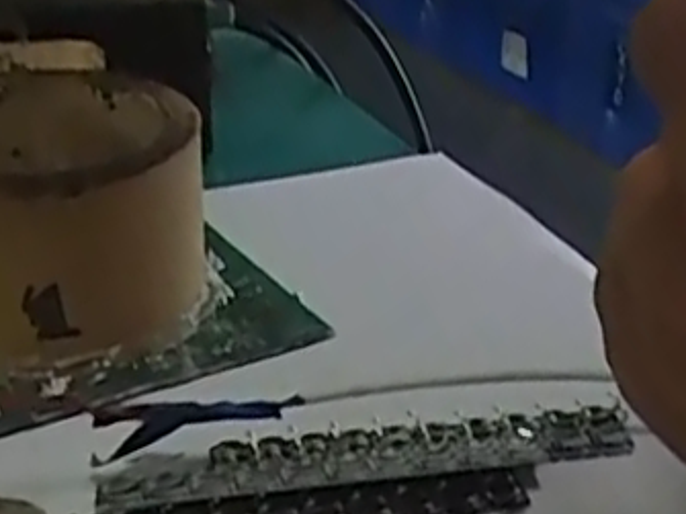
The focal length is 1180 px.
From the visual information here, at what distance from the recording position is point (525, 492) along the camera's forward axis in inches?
11.37

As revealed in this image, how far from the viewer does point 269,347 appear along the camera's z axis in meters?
0.35

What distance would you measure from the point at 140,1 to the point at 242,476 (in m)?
0.22

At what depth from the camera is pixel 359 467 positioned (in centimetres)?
28.6

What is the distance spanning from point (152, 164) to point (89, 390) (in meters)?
0.07

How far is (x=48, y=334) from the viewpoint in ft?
1.07

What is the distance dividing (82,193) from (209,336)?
0.211ft

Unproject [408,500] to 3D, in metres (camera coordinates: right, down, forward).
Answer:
(0.016, 0.059, 0.282)

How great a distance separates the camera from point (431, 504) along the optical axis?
28.2 cm

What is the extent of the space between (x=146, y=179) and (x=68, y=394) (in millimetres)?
63

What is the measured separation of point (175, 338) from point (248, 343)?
2.2 cm

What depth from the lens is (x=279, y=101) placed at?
25.93 inches

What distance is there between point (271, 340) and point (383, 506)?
0.274 feet

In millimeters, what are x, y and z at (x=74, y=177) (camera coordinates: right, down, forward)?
(-71, -21, 312)

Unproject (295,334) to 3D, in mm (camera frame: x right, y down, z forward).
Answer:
(-14, 24, 355)

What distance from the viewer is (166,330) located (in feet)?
1.14

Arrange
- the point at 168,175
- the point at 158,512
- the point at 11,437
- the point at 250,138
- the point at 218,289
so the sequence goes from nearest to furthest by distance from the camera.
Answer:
the point at 158,512 → the point at 11,437 → the point at 168,175 → the point at 218,289 → the point at 250,138

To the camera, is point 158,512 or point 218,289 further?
point 218,289

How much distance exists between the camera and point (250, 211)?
17.67 inches

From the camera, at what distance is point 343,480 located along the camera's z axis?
0.925ft

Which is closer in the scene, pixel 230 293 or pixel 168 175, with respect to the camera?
pixel 168 175

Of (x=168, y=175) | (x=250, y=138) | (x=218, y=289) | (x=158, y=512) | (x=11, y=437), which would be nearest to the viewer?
(x=158, y=512)

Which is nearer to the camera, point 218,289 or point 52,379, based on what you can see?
point 52,379
